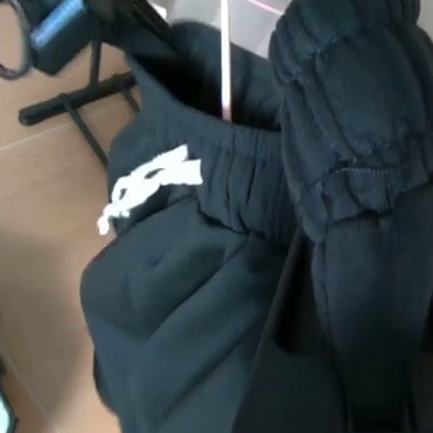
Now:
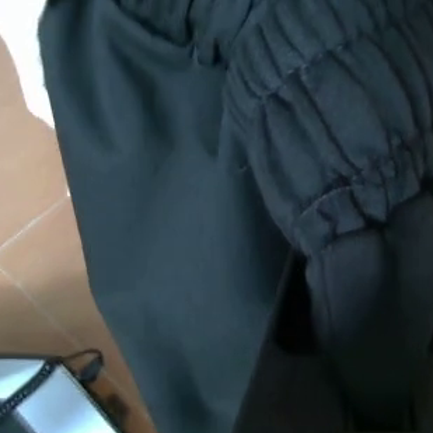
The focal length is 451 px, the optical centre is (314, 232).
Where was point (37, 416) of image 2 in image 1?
out of view
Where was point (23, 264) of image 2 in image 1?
out of view
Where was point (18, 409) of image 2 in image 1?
out of view
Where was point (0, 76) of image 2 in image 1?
out of view
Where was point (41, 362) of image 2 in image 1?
out of view
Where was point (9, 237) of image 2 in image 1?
out of view
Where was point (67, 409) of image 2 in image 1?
out of view
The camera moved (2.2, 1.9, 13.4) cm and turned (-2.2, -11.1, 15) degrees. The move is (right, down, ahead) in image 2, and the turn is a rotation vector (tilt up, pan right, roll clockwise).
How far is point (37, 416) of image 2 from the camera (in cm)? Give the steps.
In image 1: out of view, so can't triangulate
Depth ≈ 79.6 cm
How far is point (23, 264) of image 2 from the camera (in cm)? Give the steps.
In image 1: out of view, so can't triangulate
Depth ≈ 108.6 cm
